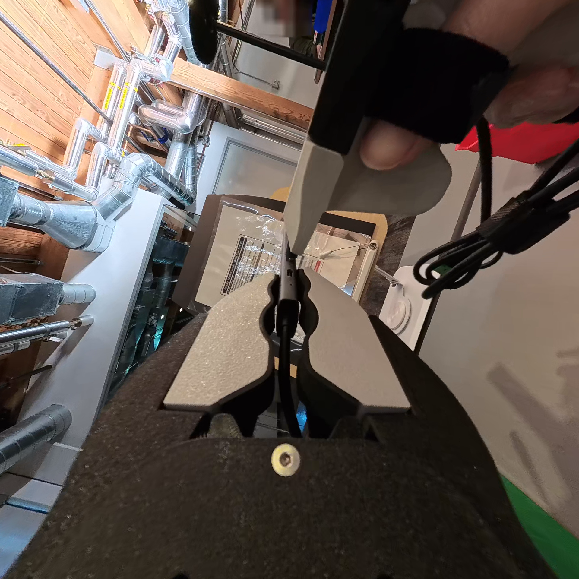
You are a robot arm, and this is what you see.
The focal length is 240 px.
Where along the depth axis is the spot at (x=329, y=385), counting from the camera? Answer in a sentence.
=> Seen from the camera, the spot at (x=329, y=385) lies at a depth of 0.07 m.
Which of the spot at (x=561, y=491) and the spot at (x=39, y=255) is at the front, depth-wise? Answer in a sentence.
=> Looking at the spot at (x=561, y=491) and the spot at (x=39, y=255), the camera sits closer to the spot at (x=561, y=491).
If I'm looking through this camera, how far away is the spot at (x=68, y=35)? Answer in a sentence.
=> Seen from the camera, the spot at (x=68, y=35) lies at a depth of 2.21 m.
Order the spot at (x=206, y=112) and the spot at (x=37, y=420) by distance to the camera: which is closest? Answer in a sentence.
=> Of the spot at (x=37, y=420) and the spot at (x=206, y=112), the one nearer the lens is the spot at (x=37, y=420).
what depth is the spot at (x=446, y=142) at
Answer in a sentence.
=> The camera depth at the spot at (x=446, y=142) is 0.08 m.
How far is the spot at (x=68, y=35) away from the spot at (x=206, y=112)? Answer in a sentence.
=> The vector from the spot at (x=68, y=35) to the spot at (x=206, y=112) has a length of 1.29 m.
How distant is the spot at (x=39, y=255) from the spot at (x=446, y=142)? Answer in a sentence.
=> As the crow flies, the spot at (x=446, y=142) to the spot at (x=39, y=255) is 3.72 m.
